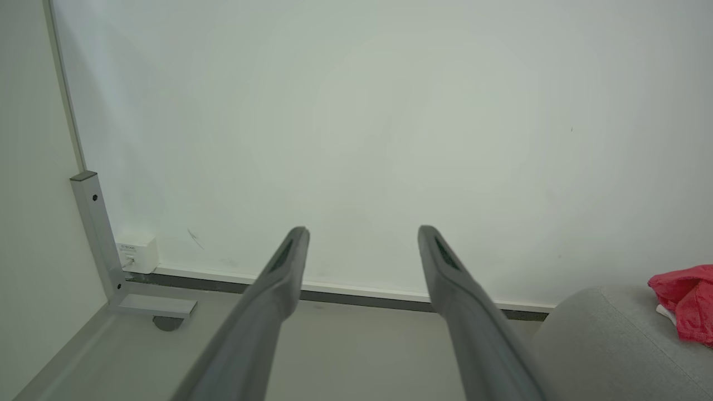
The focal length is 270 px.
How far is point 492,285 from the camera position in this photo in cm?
80.6

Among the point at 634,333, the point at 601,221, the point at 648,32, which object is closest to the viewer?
the point at 634,333

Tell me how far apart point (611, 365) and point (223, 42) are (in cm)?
91.9

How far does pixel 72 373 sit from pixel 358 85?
0.829 m

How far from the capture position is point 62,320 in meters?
0.469

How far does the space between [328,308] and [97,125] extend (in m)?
0.714

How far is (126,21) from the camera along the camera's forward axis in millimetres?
489

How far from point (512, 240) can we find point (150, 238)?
0.955 m

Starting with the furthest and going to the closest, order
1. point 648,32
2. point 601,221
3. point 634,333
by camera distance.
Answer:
point 601,221 → point 648,32 → point 634,333

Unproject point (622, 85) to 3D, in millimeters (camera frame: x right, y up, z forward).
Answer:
(583, 282, 566)

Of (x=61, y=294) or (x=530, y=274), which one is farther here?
(x=530, y=274)

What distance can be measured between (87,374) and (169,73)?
0.637 metres

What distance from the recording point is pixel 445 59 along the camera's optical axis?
0.541m

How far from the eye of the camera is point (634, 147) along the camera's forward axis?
2.054 ft

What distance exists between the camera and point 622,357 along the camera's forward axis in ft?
1.424

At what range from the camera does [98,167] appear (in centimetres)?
61.1

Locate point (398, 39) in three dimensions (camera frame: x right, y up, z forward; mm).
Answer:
(80, 340, 523)

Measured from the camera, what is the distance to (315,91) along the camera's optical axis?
1.832ft

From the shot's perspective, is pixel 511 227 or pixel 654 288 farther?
pixel 511 227

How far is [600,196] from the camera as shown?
2.241ft

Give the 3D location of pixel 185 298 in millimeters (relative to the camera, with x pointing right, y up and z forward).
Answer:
(-468, -231, 725)

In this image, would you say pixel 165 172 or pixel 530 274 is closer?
pixel 165 172

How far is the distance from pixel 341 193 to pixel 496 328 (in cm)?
60.6
